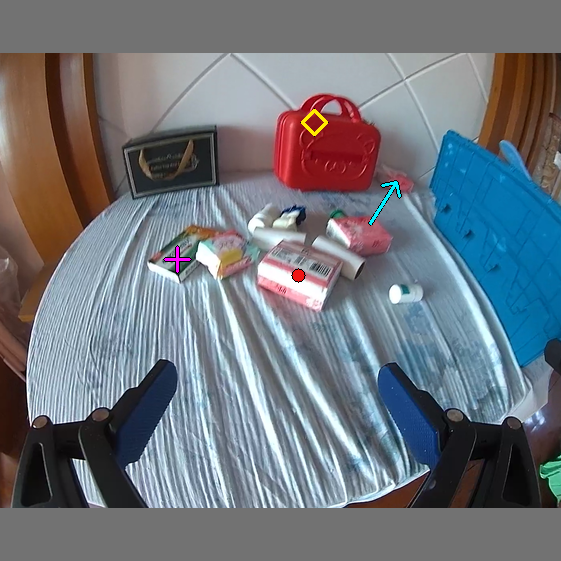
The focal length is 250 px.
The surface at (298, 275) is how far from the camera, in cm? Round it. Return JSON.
{"answer_cm": 38}
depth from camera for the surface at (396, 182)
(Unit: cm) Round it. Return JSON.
{"answer_cm": 78}
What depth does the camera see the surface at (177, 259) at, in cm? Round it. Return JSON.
{"answer_cm": 43}
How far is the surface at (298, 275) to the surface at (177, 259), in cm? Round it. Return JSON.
{"answer_cm": 23}
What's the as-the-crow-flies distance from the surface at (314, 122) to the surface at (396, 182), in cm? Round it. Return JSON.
{"answer_cm": 42}
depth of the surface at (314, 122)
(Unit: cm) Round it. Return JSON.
{"answer_cm": 53}
